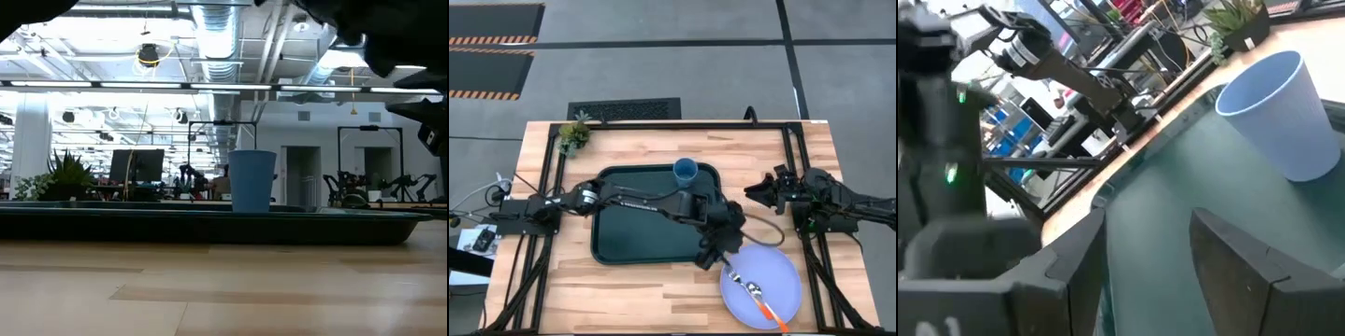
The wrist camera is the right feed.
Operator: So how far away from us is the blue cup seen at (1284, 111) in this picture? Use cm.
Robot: Its depth is about 24.8 cm.
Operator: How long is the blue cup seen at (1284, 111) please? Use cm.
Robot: My estimate is 12.7 cm.
